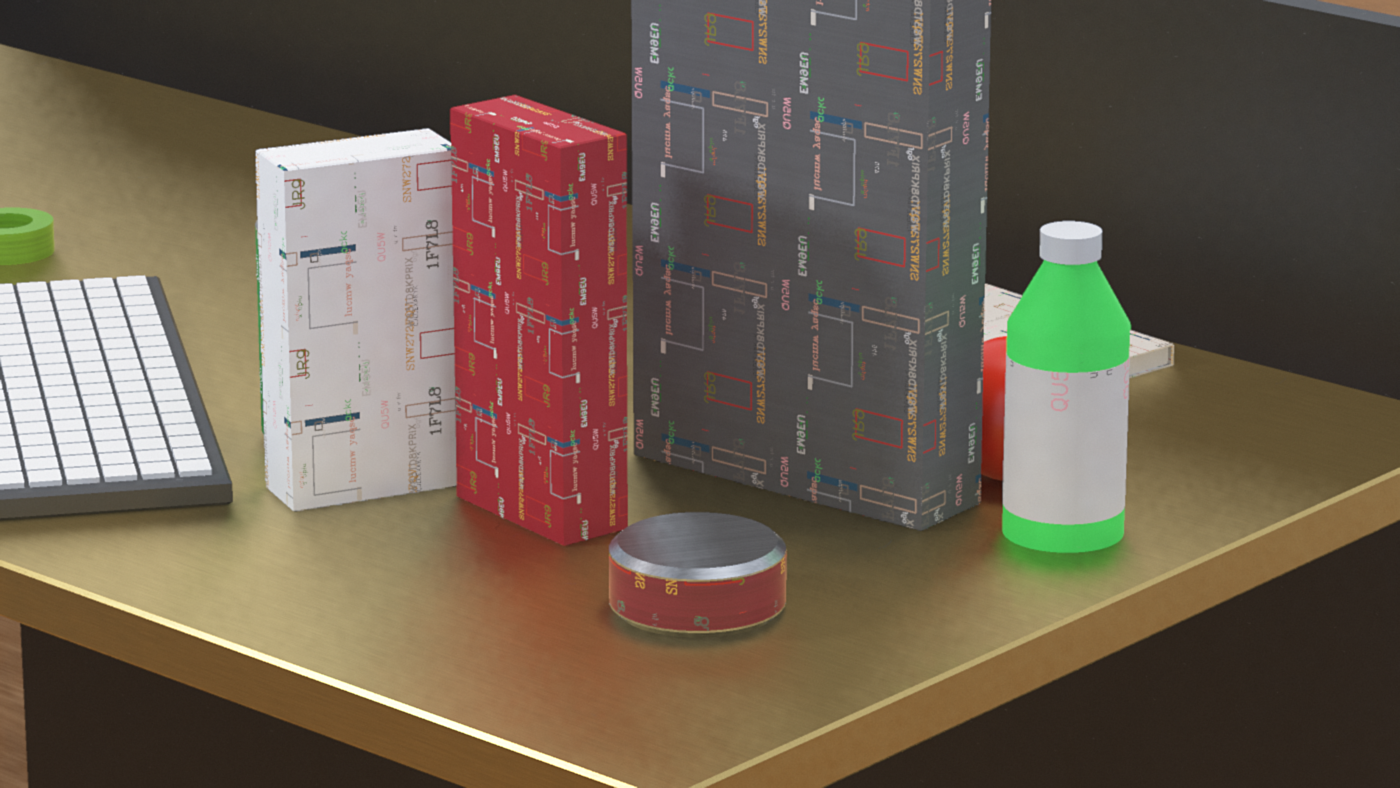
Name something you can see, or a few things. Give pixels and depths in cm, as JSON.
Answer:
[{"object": "keyboard", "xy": [100, 403], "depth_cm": 252.2}, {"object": "box", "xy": [540, 317], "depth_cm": 234.1}]

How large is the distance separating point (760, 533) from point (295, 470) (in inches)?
10.45

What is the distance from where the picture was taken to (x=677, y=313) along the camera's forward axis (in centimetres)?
245.0

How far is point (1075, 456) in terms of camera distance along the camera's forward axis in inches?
92.21

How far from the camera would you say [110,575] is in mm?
2327

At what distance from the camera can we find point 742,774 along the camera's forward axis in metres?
2.11

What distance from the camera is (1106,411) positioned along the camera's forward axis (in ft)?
7.68

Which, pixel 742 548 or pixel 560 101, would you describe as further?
pixel 560 101

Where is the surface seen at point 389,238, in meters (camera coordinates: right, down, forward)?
(-0.156, -0.078, 2.390)

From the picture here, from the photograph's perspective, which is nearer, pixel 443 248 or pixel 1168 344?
pixel 443 248

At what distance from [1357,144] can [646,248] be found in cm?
45.4

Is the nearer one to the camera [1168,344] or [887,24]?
[887,24]

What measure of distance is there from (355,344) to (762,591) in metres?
0.28

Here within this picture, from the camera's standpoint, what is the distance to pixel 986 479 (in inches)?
96.86

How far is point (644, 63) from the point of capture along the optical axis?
2.42 m

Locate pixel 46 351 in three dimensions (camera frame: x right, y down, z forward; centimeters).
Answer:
(-35.8, -2.3, 260.5)

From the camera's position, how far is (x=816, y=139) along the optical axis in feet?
7.76

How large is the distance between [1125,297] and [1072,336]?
1.585 ft
